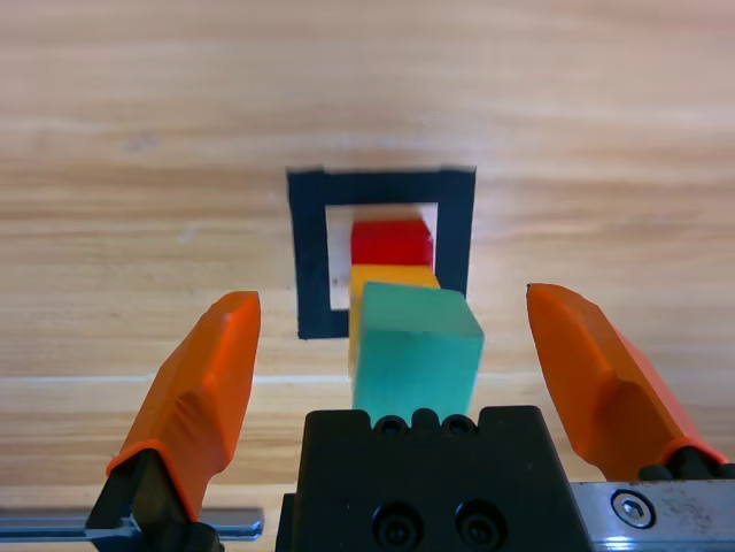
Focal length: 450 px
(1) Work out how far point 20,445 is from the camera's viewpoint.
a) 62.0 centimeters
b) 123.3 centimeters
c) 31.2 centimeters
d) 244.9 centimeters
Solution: c) 31.2 centimeters
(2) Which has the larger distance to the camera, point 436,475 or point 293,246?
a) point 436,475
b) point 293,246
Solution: b) point 293,246
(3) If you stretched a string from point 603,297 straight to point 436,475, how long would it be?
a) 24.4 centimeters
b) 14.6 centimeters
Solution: a) 24.4 centimeters
